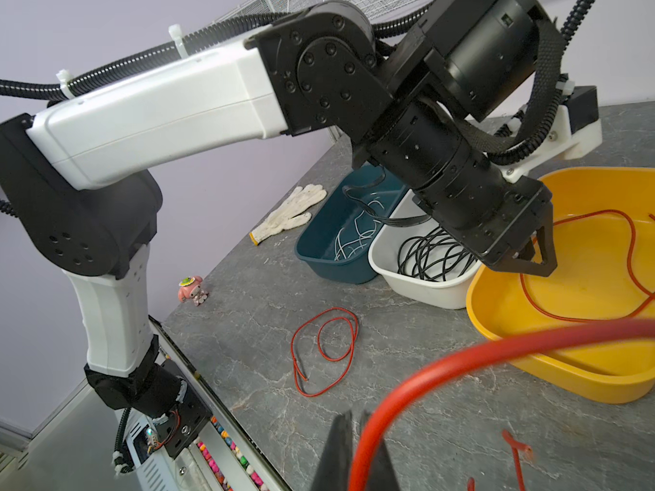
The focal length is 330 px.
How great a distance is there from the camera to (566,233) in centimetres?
39.0

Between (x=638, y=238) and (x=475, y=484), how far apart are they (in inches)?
12.05

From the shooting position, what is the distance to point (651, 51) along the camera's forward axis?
465 millimetres

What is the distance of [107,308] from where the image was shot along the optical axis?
0.372 meters

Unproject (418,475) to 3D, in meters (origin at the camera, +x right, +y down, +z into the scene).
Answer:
(0.088, 0.207, 0.305)

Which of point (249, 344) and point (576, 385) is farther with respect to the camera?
point (249, 344)

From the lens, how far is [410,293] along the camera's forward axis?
0.422 metres

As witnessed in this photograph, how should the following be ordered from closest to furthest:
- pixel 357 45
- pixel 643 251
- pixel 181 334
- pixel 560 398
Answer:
pixel 357 45
pixel 560 398
pixel 643 251
pixel 181 334

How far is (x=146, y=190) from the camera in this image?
33.5cm

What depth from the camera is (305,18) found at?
17.8 centimetres

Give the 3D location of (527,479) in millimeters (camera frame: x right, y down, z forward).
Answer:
(169, 185, 261)

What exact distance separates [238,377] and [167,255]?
405 millimetres

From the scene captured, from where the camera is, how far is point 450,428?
317 mm

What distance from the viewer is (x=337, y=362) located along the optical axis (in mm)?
442

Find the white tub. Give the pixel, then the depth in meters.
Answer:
(426, 290), 0.384 meters

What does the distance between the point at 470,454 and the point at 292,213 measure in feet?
2.010

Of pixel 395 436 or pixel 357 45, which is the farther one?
pixel 395 436

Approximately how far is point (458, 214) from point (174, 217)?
0.723m

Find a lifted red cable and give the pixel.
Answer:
(536, 337)

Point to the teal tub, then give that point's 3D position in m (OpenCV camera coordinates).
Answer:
(330, 270), at (0.008, 0.036, 0.512)
